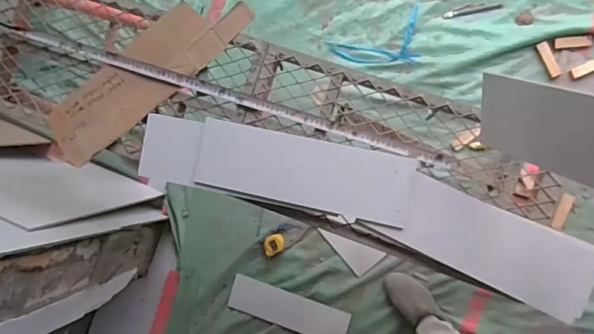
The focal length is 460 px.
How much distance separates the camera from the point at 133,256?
1480 millimetres

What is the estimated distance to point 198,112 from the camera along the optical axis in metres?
0.921

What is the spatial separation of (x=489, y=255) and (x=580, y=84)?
2.673ft

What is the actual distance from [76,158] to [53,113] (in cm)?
10.9

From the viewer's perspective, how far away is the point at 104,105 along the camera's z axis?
0.945m

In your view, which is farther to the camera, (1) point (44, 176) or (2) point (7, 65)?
(1) point (44, 176)

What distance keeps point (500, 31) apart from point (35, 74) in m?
1.592

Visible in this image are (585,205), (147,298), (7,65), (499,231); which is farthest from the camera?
(147,298)

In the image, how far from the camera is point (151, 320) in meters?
1.599

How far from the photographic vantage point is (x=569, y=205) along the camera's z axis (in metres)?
1.329

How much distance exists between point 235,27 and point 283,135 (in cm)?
23.3

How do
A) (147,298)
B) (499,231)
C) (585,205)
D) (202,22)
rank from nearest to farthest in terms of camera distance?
1. (499,231)
2. (202,22)
3. (585,205)
4. (147,298)

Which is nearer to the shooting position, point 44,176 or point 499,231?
point 499,231

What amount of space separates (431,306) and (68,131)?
1.116 metres

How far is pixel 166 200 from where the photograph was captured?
1561 mm

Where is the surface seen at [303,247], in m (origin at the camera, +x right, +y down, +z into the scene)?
(0.023, 0.262, 1.484)

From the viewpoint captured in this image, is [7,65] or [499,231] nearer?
[499,231]

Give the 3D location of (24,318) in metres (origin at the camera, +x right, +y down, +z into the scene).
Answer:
(-0.608, 0.338, 1.031)

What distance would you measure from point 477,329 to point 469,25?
0.932 m

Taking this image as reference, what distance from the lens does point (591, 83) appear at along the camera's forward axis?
132.4cm

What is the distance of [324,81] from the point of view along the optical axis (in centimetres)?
86.8

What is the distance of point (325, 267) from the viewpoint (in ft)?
4.813

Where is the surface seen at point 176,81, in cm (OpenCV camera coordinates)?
(-24.0, -16.9, 92.2)
